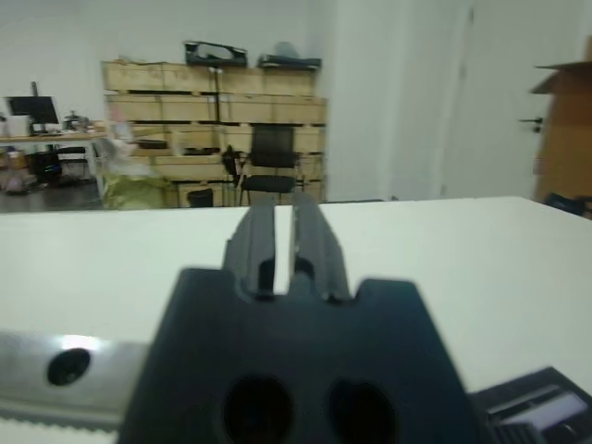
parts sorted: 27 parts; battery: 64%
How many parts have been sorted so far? 27 parts
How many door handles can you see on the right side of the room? There is one door handle.
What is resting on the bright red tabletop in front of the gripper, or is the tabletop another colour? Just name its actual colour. White
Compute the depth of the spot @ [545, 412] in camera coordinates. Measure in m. Approximately 0.19 metres.
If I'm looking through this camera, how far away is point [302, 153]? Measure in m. Approximately 3.21 metres.
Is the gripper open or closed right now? Almost closed, with a narrow gap
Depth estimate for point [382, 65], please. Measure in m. Approximately 2.81 metres.
